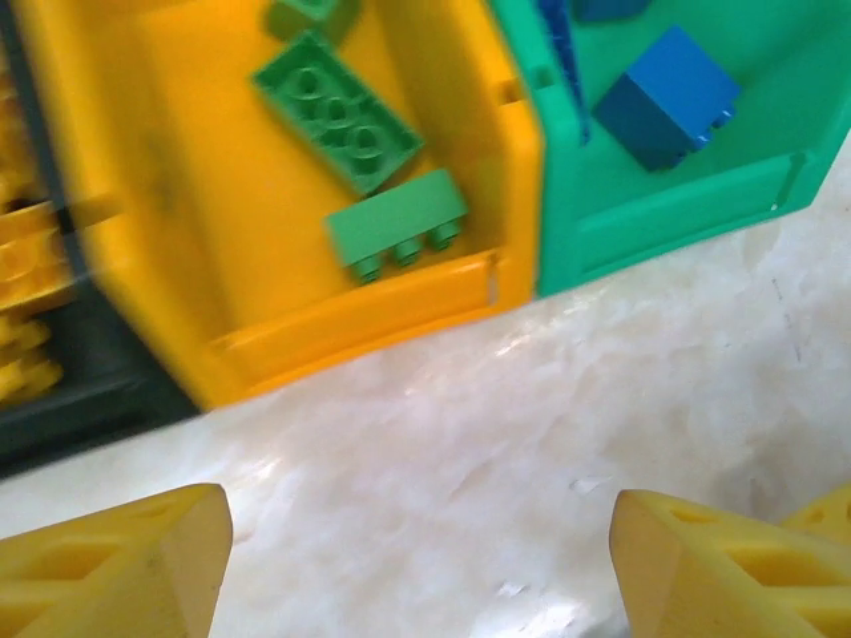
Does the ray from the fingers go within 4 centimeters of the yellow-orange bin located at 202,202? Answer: No
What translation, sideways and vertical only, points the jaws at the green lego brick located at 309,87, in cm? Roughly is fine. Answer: Left by 4 centimeters, up by 7 centimeters
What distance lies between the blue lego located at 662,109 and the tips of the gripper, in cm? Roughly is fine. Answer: Approx. 18 centimeters
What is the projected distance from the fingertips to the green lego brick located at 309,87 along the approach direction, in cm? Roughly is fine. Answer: Approx. 15 centimeters
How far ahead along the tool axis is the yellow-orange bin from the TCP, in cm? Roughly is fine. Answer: Approx. 14 centimeters
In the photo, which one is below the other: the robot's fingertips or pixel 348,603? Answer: Pixel 348,603
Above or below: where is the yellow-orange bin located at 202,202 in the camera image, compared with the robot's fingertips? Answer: Above
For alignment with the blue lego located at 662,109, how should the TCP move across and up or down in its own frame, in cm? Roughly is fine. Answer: Right by 9 centimeters, up by 6 centimeters
